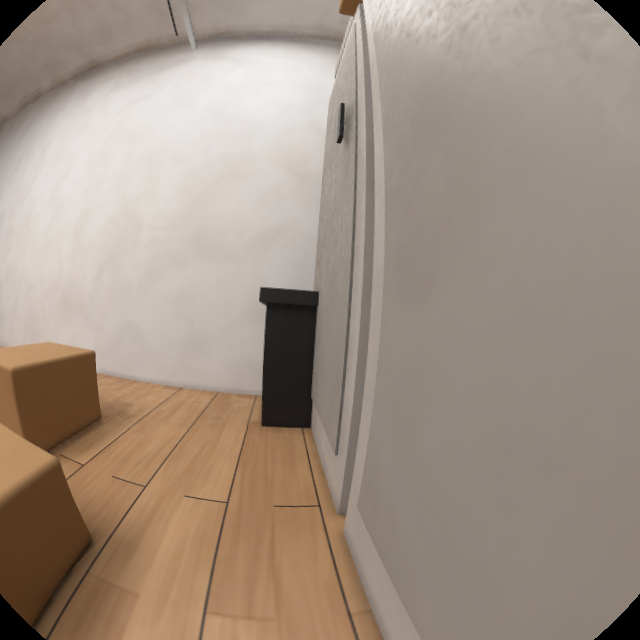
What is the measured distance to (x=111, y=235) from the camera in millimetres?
1282

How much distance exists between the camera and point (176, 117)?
4.314ft

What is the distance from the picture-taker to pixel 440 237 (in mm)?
223

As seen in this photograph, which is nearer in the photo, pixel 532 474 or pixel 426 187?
pixel 532 474

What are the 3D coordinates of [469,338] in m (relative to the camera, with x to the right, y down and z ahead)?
(0.120, 0.015, 0.179)

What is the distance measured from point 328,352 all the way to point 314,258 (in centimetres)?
88.2

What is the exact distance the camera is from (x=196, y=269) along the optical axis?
1.394m

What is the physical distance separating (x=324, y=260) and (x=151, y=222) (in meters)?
1.260

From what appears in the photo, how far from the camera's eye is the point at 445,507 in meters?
0.163

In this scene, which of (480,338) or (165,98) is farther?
(165,98)

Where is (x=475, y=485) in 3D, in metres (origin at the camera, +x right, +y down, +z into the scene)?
(0.118, 0.126, 0.138)

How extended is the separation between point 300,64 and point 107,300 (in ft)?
8.229

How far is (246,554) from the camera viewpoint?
0.345m

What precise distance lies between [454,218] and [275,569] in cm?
62.5

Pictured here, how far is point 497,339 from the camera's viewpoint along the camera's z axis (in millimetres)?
148

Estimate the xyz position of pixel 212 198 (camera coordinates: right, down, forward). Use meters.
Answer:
(-0.687, -0.776, 1.395)

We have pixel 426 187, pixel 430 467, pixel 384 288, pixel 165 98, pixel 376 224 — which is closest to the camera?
pixel 430 467

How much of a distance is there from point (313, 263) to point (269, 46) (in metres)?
2.369

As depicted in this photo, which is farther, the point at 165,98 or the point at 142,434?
the point at 165,98

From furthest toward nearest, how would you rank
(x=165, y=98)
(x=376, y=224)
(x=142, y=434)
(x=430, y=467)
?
(x=165, y=98) > (x=142, y=434) > (x=376, y=224) > (x=430, y=467)

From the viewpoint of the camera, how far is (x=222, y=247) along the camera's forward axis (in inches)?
55.73

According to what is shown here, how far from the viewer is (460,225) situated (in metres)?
0.191

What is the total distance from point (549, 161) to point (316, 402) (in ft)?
3.053
